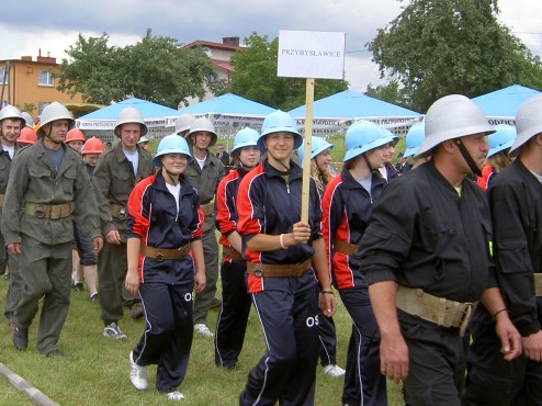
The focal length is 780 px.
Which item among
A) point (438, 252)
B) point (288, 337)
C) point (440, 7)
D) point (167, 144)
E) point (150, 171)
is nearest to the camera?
point (438, 252)

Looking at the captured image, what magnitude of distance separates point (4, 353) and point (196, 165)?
2.72 metres

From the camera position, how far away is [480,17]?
34.7 meters

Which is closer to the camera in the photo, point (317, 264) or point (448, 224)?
point (448, 224)

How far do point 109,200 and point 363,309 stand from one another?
3615 mm

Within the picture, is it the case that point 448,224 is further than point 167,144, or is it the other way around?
point 167,144

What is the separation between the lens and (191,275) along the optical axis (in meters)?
6.09

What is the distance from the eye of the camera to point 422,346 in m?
3.56

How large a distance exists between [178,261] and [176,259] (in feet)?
0.10

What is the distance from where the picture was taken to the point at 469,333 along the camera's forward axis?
15.3 feet

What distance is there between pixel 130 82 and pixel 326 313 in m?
38.7

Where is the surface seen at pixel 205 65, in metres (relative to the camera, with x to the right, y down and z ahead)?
(-3.94, -8.31, 46.89)

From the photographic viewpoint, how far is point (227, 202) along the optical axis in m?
6.36

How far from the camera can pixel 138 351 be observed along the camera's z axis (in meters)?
6.04

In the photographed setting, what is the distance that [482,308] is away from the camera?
158 inches

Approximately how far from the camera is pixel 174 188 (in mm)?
6116

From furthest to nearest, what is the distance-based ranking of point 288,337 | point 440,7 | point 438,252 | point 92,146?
1. point 440,7
2. point 92,146
3. point 288,337
4. point 438,252

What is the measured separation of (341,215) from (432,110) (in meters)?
2.04

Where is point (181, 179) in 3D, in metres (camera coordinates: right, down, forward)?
(-0.72, -0.19, 6.26)

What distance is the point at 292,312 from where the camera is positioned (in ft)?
16.6

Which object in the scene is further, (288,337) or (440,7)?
(440,7)

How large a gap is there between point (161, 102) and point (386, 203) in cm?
4132

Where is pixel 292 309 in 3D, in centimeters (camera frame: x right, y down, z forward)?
(14, 68, 507)
